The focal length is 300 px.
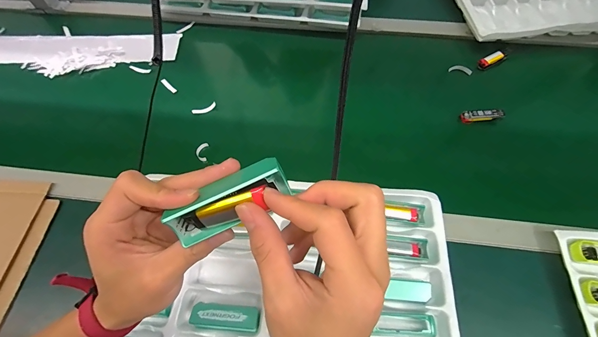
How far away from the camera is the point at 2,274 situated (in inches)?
15.51

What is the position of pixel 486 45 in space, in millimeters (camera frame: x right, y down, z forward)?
(383, -250, 607)

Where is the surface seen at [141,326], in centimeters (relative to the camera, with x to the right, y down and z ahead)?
(-18.9, 18.9, 35.7)

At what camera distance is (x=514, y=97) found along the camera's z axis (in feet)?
1.867

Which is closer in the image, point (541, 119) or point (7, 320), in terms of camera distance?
point (7, 320)

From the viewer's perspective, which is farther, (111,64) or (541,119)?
(111,64)

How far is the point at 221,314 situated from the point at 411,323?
9.15 inches

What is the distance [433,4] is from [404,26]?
0.406ft

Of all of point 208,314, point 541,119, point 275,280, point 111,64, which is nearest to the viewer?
point 275,280

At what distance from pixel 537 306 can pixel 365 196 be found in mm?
371

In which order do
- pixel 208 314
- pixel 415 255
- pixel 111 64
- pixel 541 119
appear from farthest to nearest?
pixel 111 64, pixel 541 119, pixel 415 255, pixel 208 314

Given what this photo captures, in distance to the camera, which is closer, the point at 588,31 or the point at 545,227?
the point at 545,227

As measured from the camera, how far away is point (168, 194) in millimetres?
182

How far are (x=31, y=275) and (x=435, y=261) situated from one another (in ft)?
1.787

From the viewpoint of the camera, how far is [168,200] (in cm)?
18.2

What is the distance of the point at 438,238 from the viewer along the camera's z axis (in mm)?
398

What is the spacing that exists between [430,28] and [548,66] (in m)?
0.246

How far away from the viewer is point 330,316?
14.9 centimetres

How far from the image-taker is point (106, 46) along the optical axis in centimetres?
62.4

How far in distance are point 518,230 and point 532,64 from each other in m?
0.376

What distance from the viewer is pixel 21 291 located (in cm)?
39.6

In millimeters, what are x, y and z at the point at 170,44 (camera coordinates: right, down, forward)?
(-268, -257, 619)

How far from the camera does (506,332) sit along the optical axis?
375 mm
